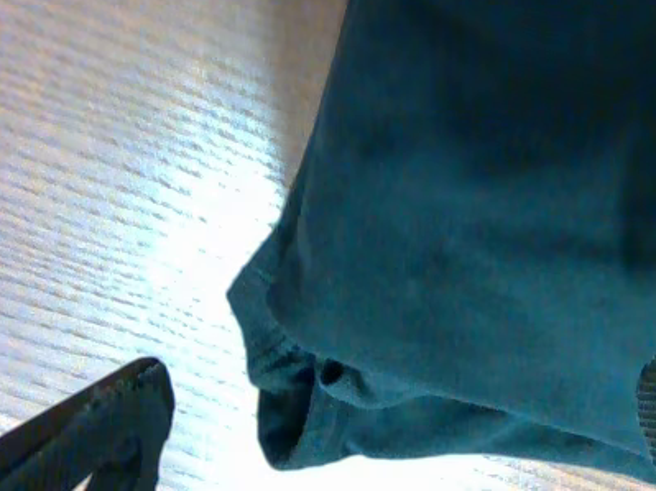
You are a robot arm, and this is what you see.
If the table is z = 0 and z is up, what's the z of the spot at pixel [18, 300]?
0.0 centimetres

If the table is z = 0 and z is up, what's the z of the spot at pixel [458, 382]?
1.7 centimetres

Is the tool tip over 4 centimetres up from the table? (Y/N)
Y

